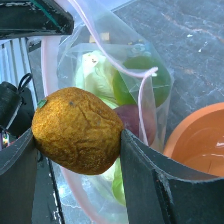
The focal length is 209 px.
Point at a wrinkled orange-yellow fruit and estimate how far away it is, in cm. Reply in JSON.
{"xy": [77, 129], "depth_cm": 12.0}
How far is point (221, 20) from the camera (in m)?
0.452
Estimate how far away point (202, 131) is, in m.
0.245
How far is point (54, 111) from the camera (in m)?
0.123
